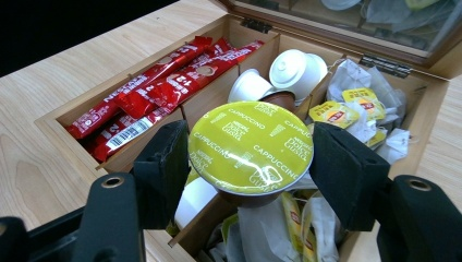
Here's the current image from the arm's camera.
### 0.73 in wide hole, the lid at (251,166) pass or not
No

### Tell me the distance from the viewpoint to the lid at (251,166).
Roughly 3.1 in.

